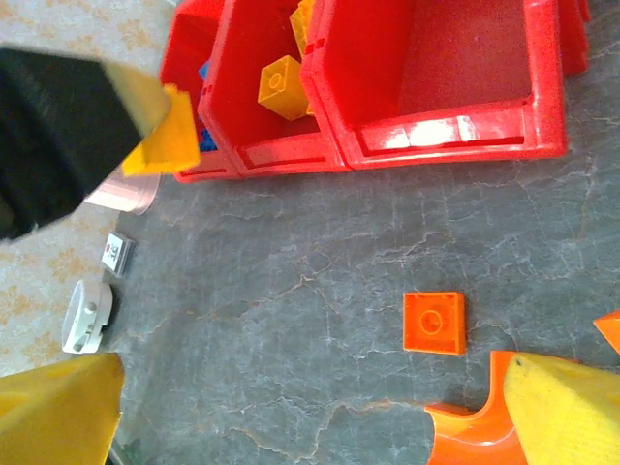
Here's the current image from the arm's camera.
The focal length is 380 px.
(1) Are the fingers to the right of the curved orange lego at [470, 438]?
(A) No
(B) Yes
Solution: (A)
(2) Is the square orange brick at [433, 315] close enough for the gripper's fingertips, given they can travel 170 millimeters at most?
(A) Yes
(B) No
Solution: (A)
(3) what vertical direction in the picture gets the gripper away from the curved orange lego at [470, 438], down or up?
(A) up
(B) down
Solution: (A)
